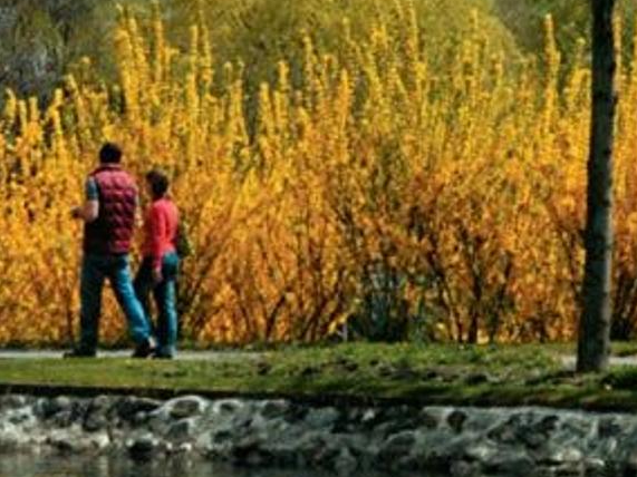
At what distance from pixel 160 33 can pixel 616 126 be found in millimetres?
4485

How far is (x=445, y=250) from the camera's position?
3214cm

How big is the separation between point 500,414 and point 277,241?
8210 millimetres

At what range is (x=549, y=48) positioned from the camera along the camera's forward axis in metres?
31.2

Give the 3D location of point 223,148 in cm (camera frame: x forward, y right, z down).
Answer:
(3272, -92, -87)

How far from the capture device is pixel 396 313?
32.6 m

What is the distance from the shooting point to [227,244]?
32699 millimetres

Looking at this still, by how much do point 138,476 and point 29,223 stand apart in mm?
9772

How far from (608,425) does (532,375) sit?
1.74 meters

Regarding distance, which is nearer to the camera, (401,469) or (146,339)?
(401,469)

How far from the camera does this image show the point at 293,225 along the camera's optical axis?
108ft

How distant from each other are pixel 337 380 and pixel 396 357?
1.72m

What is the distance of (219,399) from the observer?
26346 millimetres

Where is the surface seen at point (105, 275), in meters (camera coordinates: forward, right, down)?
(30.00, -1.89, 0.33)

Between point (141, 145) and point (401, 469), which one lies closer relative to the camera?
point (401, 469)

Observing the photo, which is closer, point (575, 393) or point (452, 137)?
point (575, 393)

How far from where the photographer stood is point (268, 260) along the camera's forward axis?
3297 cm

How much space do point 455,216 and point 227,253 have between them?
2.34 m

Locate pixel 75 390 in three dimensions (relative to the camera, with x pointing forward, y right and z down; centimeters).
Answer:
(2693, -194, 121)

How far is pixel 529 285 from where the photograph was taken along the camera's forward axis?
3221 centimetres

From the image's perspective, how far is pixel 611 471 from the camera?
2422cm
